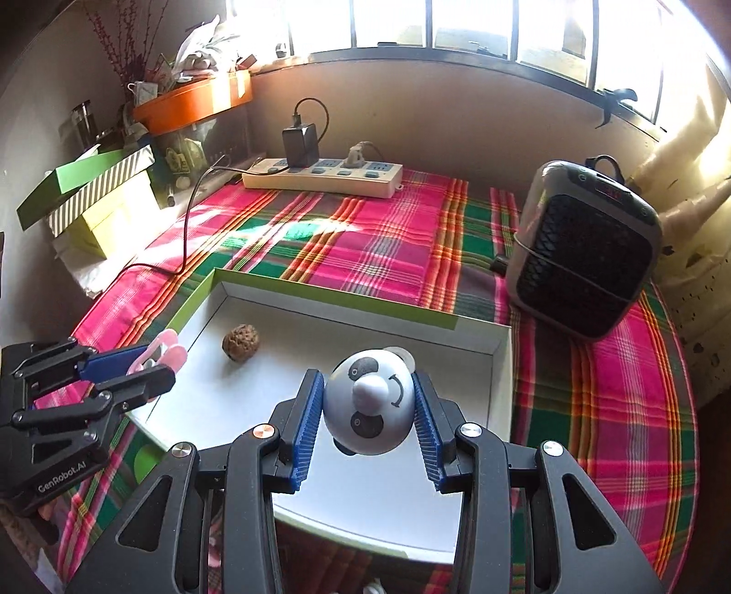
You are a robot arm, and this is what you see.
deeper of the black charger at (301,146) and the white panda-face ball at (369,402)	the black charger
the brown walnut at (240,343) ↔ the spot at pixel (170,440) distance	95 mm
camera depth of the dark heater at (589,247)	145 mm
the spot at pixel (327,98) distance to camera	426 mm
